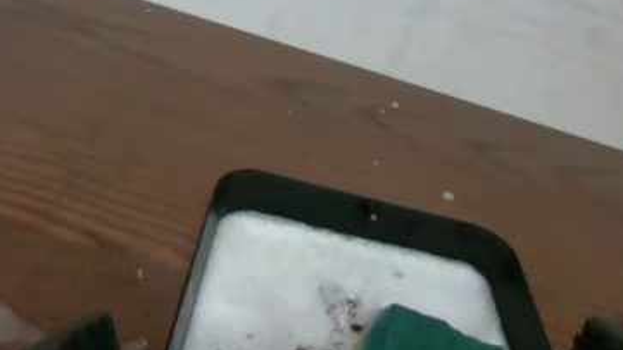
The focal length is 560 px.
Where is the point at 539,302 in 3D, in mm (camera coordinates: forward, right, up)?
(374, 154, -86)

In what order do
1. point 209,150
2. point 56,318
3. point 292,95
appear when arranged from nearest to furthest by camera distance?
1. point 56,318
2. point 209,150
3. point 292,95

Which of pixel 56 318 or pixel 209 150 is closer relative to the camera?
pixel 56 318

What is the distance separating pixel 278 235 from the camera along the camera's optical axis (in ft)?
1.071

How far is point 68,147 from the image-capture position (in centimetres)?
36.5

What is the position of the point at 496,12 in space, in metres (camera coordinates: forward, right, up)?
(0.538, 0.184, 0.161)

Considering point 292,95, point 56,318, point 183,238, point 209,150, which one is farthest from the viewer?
point 292,95

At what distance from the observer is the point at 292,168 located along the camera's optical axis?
1.350 feet

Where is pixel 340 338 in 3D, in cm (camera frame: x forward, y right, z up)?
(29.2, 1.6, -8.4)

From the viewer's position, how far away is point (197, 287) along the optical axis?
0.282 metres

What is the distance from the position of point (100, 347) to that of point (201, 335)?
180 mm

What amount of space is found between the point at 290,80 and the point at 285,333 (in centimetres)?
28.7

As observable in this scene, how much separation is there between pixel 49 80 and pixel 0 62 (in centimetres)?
3.7

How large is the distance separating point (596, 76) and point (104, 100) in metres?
0.482

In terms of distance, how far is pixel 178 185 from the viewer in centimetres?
36.6

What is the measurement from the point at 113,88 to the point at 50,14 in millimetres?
117

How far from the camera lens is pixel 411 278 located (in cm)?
33.4

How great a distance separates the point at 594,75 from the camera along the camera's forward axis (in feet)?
1.873

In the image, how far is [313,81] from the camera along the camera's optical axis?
0.525m

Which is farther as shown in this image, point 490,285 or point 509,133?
point 509,133

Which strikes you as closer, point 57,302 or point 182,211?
point 57,302

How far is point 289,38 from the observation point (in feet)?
1.865
